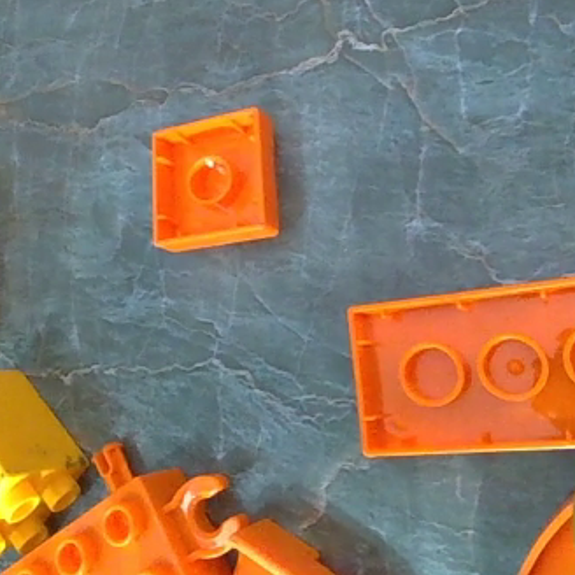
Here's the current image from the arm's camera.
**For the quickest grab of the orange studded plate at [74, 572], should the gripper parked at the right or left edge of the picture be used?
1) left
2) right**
1) left

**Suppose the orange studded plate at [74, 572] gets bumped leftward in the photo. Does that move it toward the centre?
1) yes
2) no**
2) no

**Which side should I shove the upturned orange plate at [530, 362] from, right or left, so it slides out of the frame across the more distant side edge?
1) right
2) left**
1) right

